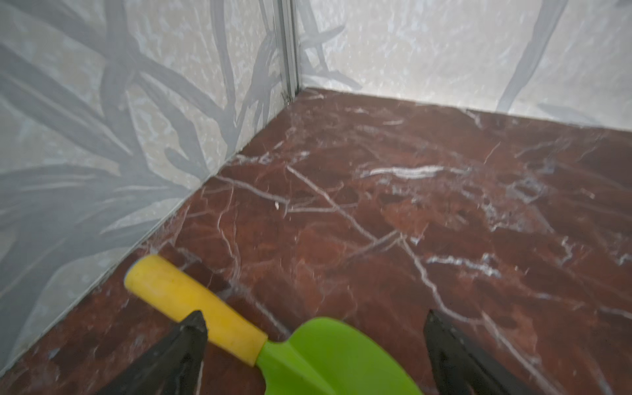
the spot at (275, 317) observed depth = 6in
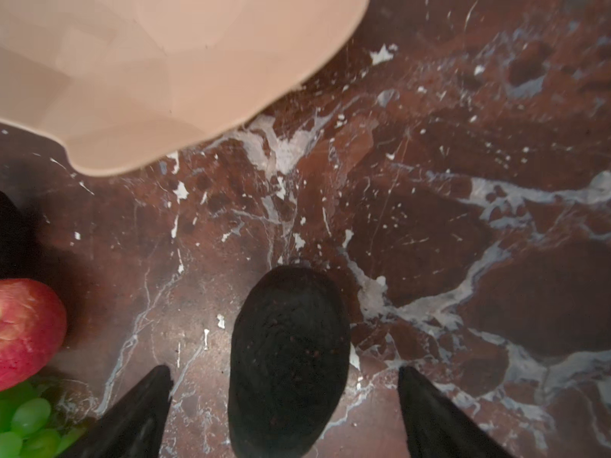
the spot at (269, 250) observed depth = 6in
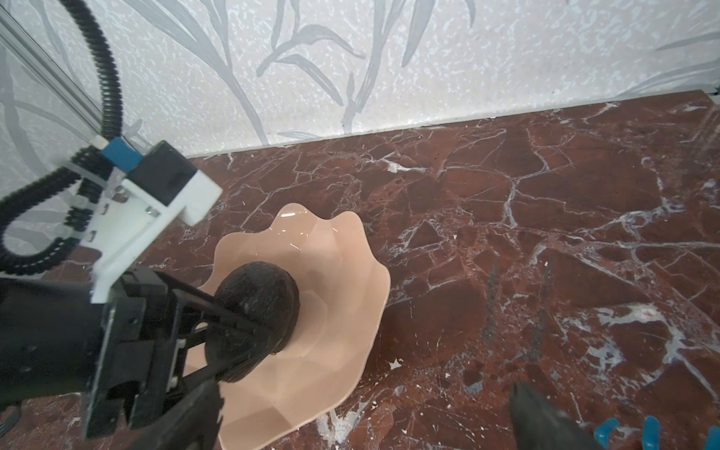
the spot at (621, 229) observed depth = 13in
